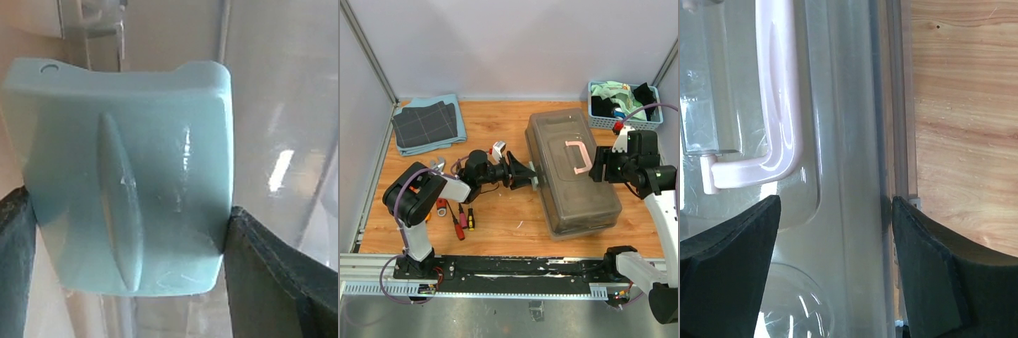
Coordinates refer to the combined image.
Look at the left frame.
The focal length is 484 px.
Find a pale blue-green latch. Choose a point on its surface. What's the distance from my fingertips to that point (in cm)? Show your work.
Where the fingertips would meet: at (133, 207), depth ≈ 14.9 cm
Pale blue-green latch: at (122, 179), depth ≈ 11.8 cm
Ahead = object depth - fingertip depth = 11.8 - 14.9 = -3.1 cm
Right of the fingertips ≈ -0.2 cm
Down from the fingertips ≈ -1.1 cm
Straight-line distance = √(ahead² + right² + down²) = √((-3.1)² + (-0.2)² + (-1.1)²) = 3.3 cm
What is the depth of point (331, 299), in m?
0.076
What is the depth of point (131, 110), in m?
0.108
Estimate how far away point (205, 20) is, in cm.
11.9
